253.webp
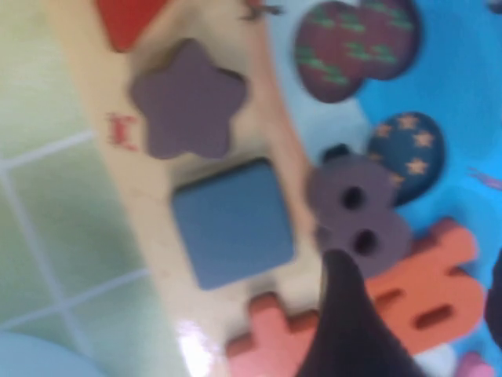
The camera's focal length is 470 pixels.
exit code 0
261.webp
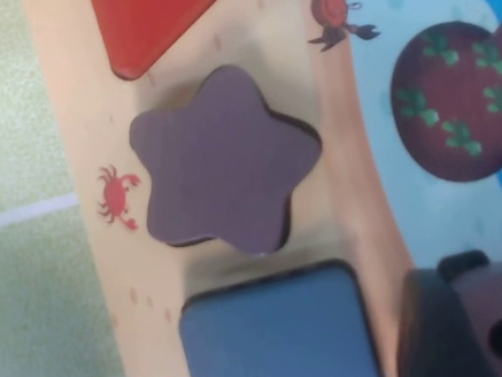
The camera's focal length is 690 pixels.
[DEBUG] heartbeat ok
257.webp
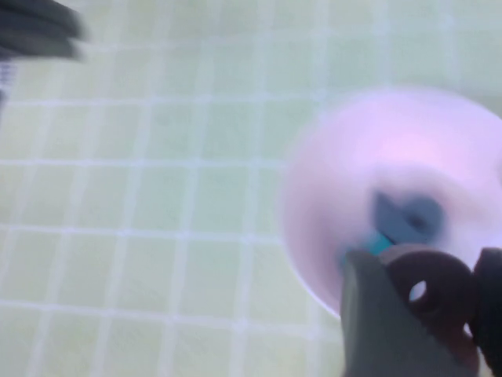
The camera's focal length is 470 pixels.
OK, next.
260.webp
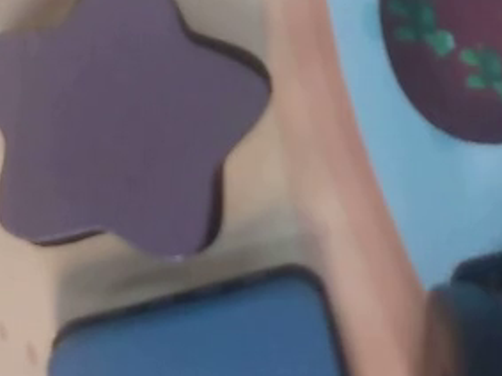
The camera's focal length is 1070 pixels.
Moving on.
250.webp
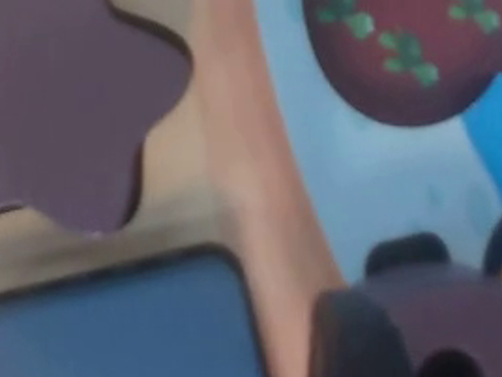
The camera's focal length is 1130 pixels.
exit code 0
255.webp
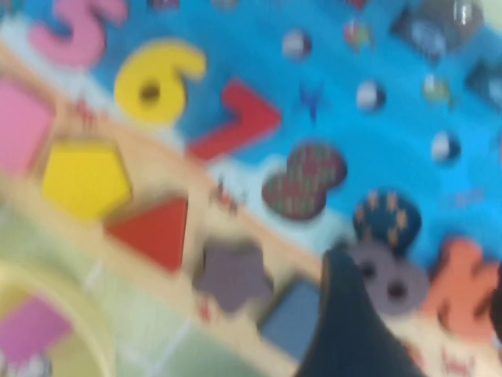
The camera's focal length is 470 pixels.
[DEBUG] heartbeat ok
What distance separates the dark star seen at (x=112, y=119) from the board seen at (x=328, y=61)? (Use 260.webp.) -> 3 centimeters or so.
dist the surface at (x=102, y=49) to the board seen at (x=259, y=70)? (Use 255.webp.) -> roughly 7 centimeters
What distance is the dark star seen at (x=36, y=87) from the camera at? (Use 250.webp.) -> The camera is 13 centimeters from the dark star seen at (x=36, y=87).
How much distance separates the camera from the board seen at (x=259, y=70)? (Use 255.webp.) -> Maybe 20 centimeters.
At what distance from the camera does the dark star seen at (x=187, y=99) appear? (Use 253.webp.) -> Somewhere near 13 centimeters.
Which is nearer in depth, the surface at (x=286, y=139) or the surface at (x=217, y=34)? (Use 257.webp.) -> The surface at (x=286, y=139), I think.
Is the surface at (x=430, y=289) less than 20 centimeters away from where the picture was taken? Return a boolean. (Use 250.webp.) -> true
